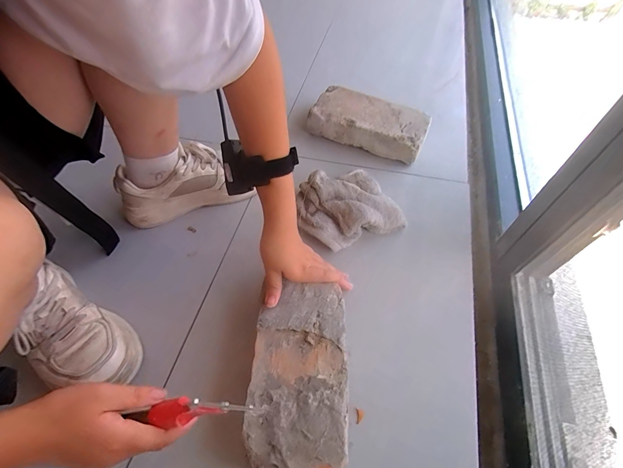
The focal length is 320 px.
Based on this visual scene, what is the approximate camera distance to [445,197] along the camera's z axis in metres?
0.600

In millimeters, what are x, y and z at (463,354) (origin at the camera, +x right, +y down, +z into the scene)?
(213, 170, 444)

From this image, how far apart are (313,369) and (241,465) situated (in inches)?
7.42

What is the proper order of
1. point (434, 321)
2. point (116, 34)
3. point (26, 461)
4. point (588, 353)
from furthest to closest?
point (588, 353) → point (434, 321) → point (26, 461) → point (116, 34)

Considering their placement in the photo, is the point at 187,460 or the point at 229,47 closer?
the point at 229,47

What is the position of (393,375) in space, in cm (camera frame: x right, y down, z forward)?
(12.7, 22.1, 49.3)

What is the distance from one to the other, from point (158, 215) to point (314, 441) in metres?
0.433

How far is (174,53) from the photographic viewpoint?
26.0 centimetres

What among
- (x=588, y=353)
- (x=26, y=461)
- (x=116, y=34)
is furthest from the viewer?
(x=588, y=353)

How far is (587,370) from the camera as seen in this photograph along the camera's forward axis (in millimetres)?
563

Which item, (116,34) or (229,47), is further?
(229,47)

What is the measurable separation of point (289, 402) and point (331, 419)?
0.164ft

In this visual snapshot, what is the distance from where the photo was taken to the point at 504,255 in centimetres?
63.1

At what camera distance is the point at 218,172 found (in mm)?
549

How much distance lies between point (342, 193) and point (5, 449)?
49.0 centimetres

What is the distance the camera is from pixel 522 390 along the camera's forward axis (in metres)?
0.486

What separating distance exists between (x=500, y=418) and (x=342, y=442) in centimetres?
34.4

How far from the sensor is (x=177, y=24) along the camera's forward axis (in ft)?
0.809

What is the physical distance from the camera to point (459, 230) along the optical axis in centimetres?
55.7

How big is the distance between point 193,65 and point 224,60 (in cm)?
3.8

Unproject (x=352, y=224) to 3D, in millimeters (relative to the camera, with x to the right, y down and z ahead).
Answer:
(68, -16, 524)

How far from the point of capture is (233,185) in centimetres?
41.7

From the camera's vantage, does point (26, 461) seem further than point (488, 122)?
No
